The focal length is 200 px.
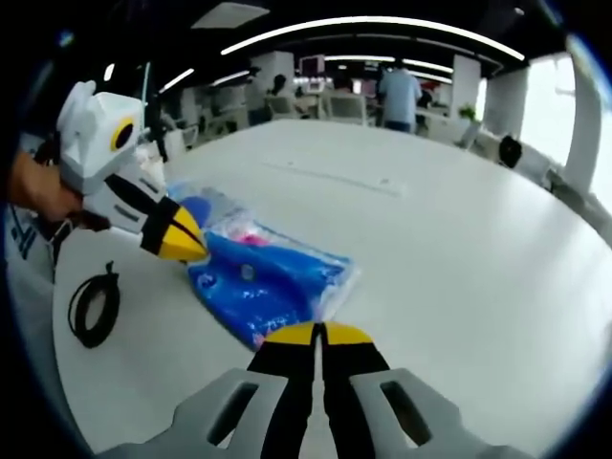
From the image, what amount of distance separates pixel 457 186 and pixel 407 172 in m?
0.114

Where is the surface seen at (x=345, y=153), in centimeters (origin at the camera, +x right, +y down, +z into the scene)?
(7.3, -19.0, 45.8)

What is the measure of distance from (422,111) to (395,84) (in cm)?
70.5

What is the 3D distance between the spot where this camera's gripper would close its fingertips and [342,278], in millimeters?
37

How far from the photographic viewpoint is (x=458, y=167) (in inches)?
16.91

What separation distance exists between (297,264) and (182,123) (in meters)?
5.543

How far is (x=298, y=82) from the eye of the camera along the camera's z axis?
2845 millimetres

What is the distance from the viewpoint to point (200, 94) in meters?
3.535

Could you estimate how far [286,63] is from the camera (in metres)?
3.586

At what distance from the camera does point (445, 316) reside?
14.2cm

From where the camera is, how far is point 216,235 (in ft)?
0.568

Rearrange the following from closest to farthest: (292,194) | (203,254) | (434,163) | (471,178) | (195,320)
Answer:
(195,320)
(203,254)
(292,194)
(471,178)
(434,163)

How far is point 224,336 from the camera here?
13.7 centimetres

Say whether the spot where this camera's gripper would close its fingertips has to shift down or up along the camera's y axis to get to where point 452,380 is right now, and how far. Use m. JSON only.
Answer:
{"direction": "down", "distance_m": 0.058}

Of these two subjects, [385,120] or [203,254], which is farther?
[385,120]

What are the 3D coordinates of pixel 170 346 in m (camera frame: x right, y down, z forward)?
(-0.125, 0.099, 0.121)

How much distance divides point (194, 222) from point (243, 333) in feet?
0.374

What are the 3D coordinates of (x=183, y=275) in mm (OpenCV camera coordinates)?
(-144, 47, 183)

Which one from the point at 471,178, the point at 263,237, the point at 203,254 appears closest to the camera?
the point at 203,254

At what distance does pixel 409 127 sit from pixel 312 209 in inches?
99.55

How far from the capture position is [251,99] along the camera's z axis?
270.4cm

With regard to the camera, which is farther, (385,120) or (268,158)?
(385,120)

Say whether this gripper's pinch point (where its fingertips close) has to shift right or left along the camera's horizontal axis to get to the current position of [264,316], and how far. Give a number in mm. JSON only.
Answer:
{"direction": "left", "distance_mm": 50}

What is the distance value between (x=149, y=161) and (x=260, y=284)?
0.395 meters

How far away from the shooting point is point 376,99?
2.488 m

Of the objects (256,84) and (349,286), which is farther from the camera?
(256,84)

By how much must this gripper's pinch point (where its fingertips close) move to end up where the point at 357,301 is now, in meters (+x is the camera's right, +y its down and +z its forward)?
(0.024, 0.003, 0.036)
